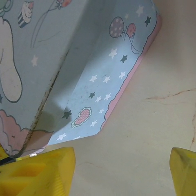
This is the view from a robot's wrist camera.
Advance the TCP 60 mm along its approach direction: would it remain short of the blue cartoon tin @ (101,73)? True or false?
false
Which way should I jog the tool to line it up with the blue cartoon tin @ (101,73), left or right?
Should be left.
